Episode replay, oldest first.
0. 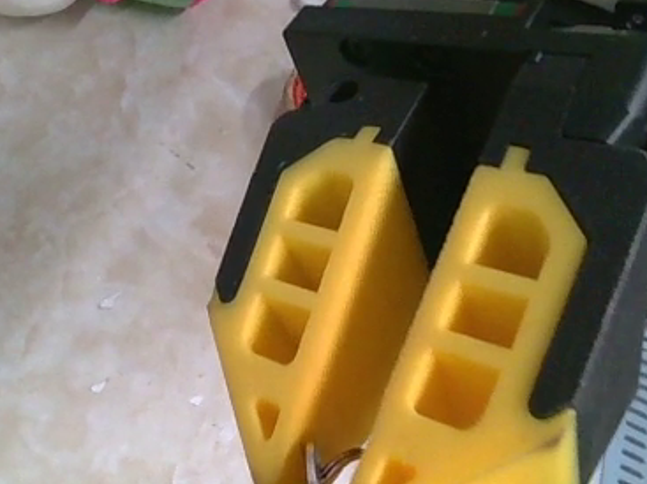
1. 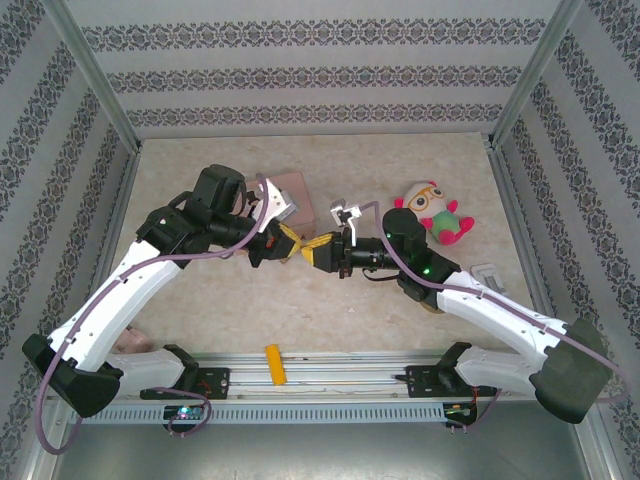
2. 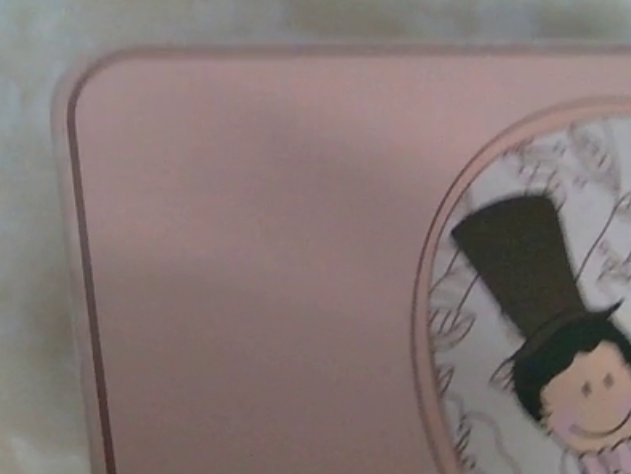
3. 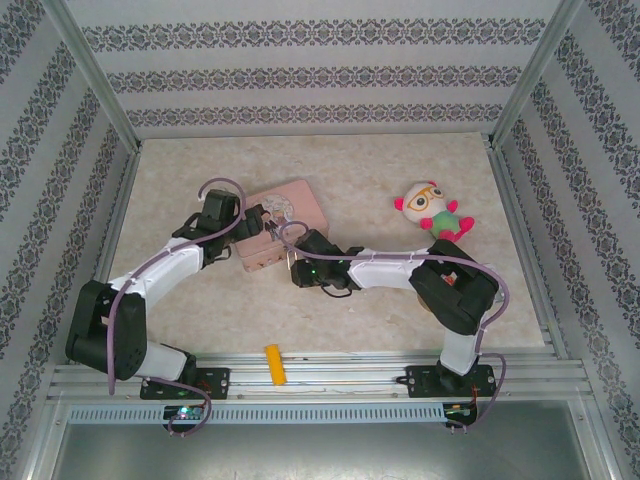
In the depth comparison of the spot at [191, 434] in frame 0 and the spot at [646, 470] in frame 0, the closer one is the spot at [191, 434] in frame 0.
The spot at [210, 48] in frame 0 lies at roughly 21 inches from the camera.
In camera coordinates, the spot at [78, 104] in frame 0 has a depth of 18 inches.
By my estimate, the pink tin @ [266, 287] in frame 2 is 5 inches from the camera.
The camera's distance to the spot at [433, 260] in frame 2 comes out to 5 inches.
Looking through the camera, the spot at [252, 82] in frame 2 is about 5 inches away.
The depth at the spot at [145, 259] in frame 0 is 17 inches.
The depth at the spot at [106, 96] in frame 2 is 5 inches.
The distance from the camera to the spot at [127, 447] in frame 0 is 15 inches.
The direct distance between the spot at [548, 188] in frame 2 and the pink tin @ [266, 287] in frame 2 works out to 3 inches.
